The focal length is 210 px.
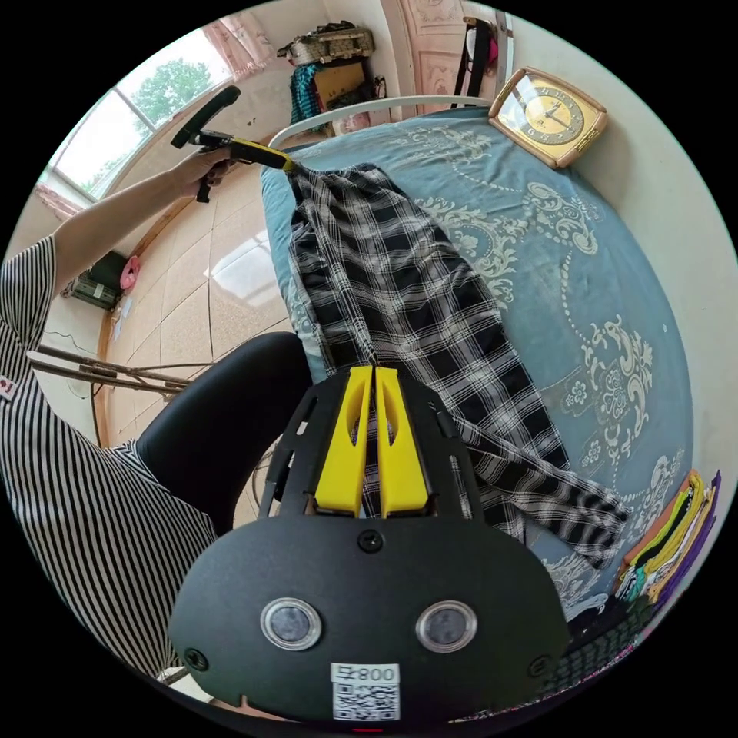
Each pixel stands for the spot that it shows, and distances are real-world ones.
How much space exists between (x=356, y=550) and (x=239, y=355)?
1.030 feet

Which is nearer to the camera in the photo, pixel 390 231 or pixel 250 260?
pixel 390 231

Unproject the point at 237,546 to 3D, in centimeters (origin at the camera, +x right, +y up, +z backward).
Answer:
(-3.5, -4.3, -3.8)

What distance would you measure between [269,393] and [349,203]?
0.40m

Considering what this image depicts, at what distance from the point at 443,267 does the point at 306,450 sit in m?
0.34

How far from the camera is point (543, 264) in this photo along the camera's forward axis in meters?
0.30

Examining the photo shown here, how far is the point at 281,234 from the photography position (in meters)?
0.39

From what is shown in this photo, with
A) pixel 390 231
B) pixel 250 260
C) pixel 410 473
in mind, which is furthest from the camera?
pixel 250 260

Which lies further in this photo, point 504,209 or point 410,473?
point 504,209

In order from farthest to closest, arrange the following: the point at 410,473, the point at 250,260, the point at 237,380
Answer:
the point at 250,260 → the point at 237,380 → the point at 410,473

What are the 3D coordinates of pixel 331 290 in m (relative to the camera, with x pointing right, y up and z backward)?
(-0.064, 0.136, -0.319)

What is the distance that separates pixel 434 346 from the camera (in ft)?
0.98

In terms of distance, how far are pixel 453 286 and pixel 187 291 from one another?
1.61 metres

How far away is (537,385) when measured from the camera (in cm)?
27.2

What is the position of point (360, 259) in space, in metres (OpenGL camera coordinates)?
(-0.020, 0.194, -0.327)

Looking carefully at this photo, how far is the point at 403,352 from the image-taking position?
296 mm

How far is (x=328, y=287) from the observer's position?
32.1 cm

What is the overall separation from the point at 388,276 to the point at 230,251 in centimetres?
132.8

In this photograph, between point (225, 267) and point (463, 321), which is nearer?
point (463, 321)

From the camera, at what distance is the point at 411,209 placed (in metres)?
0.34

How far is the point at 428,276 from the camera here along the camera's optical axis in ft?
1.03

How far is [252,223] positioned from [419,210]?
1311 millimetres

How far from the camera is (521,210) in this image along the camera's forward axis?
1.021 ft
